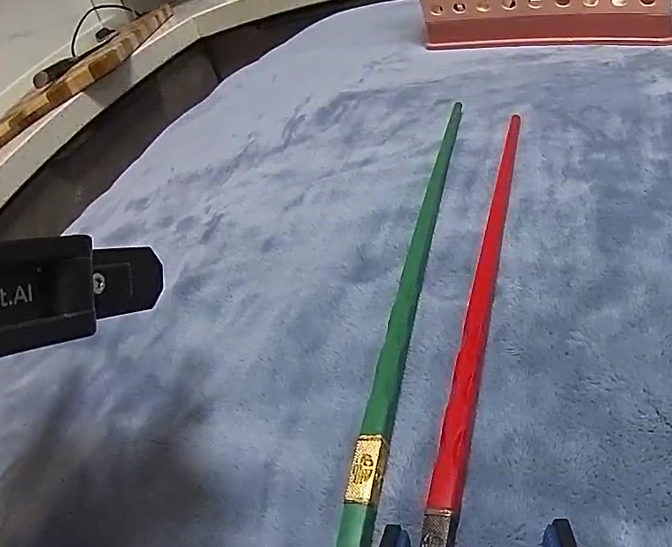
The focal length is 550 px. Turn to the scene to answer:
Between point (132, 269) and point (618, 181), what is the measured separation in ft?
0.566

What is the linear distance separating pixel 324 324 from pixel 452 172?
0.092m

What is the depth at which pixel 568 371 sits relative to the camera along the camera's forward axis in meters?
0.136

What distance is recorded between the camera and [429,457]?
13.3 cm

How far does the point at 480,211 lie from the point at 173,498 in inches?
5.79

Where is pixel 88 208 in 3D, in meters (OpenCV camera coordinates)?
(-0.202, -0.061, 0.414)

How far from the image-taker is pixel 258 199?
10.81 inches

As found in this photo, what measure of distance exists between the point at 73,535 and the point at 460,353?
0.146 meters

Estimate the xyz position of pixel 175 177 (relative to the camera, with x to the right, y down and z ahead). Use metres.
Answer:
(-0.107, -0.066, 0.351)

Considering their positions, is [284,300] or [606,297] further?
[284,300]

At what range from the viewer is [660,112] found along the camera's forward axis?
0.728 ft

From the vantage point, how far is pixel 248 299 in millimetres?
214

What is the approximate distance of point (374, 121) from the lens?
0.994 ft

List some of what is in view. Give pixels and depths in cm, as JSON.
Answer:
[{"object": "red chopstick", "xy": [475, 341], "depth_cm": 15.2}, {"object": "green chopstick", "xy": [405, 306], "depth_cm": 17.3}]

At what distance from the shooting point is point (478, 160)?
23.2cm

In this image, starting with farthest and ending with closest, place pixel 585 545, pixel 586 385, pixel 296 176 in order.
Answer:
pixel 296 176 → pixel 586 385 → pixel 585 545

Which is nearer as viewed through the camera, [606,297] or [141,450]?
[606,297]

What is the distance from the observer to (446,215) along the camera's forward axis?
0.680ft
